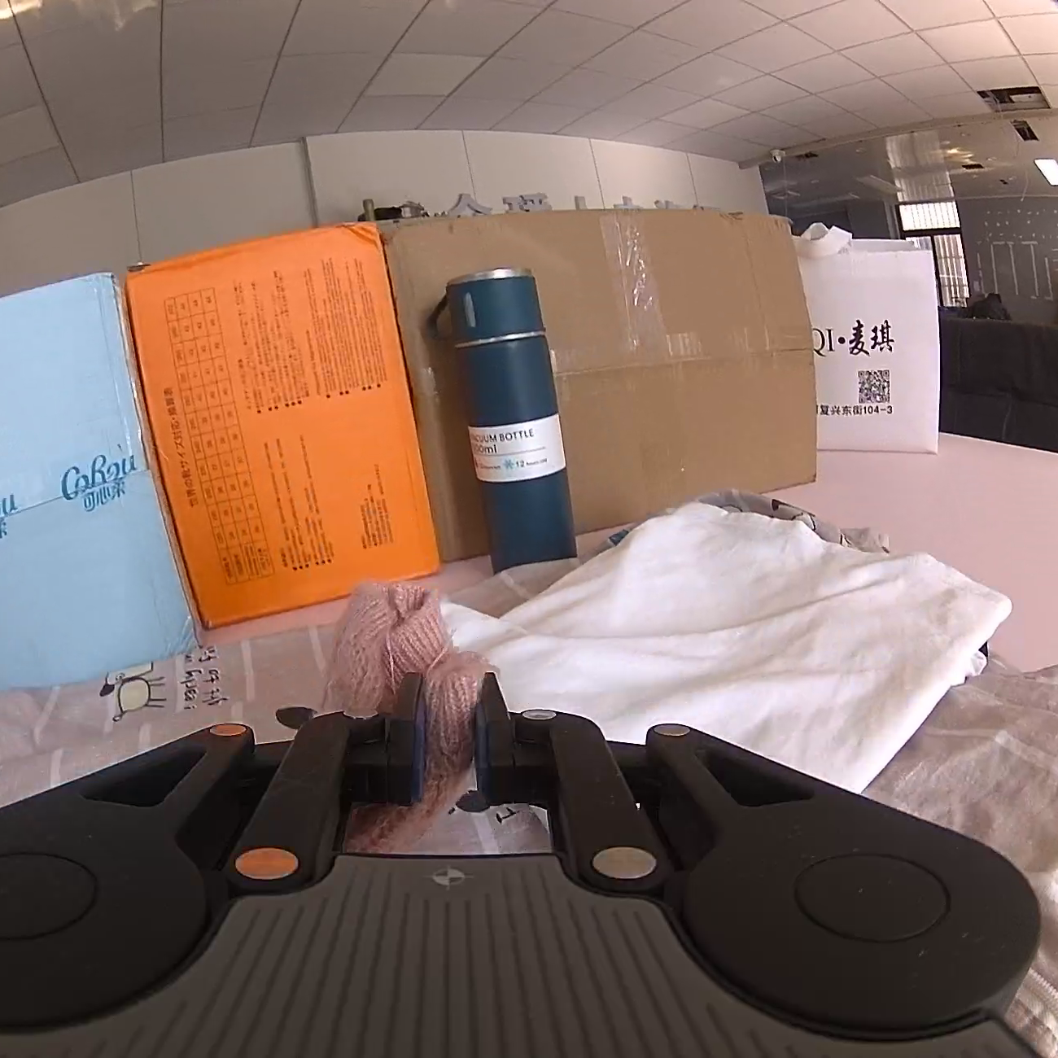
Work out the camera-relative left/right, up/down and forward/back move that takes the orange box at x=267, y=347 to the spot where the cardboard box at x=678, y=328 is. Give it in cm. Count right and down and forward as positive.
(34.2, -4.6, 6.8)

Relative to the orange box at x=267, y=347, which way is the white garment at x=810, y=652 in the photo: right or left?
right

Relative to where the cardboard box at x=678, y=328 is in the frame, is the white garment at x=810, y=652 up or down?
down

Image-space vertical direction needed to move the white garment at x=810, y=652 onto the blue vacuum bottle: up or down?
up

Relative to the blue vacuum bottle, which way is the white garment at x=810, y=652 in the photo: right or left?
right

